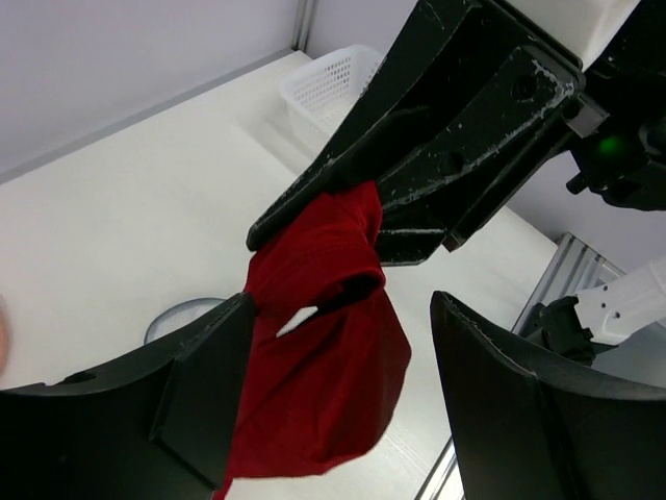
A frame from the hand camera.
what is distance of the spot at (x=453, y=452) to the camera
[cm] The spot at (x=453, y=452) sits about 53.7 cm away.
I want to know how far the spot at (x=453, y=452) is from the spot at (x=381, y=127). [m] I get 0.512 m.
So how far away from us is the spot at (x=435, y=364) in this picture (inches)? I'd say 23.7 in.
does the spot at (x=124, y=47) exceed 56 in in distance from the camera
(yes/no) no
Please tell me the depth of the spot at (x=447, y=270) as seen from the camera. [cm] The camera is 69.8 cm from the spot at (x=447, y=270).
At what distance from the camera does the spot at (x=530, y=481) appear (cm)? About 7.3 cm from the camera.
